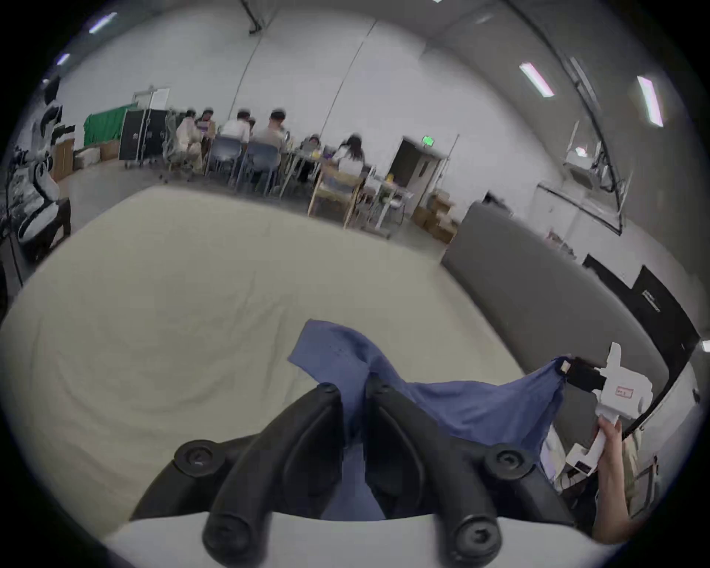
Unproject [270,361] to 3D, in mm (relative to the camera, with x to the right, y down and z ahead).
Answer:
(-174, 158, 392)

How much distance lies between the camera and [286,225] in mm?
970

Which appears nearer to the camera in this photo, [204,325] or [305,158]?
[204,325]

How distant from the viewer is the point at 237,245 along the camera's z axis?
0.67m

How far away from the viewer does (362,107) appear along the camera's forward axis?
419.3cm

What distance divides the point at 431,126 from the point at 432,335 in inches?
254.92

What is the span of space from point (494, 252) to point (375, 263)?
2.207 feet

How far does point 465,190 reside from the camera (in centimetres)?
602.8

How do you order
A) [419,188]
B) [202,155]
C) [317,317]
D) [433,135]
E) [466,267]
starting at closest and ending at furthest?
[317,317] → [466,267] → [202,155] → [433,135] → [419,188]

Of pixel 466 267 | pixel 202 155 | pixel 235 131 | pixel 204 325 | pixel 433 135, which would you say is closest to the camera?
pixel 204 325

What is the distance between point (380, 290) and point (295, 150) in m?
3.16

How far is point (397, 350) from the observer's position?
1.833 feet

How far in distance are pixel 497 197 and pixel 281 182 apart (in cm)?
751.1

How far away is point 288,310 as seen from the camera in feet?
1.74

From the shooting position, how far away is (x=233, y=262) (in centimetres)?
59.3

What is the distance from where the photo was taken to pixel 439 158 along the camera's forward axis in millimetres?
5430

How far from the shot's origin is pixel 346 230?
4.016 feet

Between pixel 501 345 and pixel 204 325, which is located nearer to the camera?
pixel 204 325

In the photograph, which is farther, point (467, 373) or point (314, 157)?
point (314, 157)

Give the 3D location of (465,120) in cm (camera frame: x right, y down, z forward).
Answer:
(338.0, -503.2, 456.2)

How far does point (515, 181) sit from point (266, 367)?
31.085ft

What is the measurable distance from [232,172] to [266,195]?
67.1 cm

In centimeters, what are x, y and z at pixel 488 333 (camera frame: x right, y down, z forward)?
(62.0, 22.8, 84.0)
